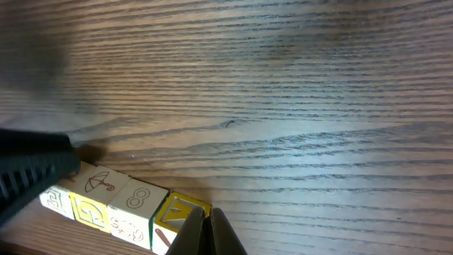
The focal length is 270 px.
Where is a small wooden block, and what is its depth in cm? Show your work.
Pixel: (177, 207)
Edges: (152, 238), (195, 199)
Size in pixels = √((195 − 152)² + (238 − 199)²) = 58 px
Physical size ≈ 3.6 cm
Depth = focal length × physical size / size in pixels = 270 × 3.6 / 58 = 16.8 cm
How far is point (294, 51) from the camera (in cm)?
12.0
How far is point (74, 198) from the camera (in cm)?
18.2
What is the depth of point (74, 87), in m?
0.17
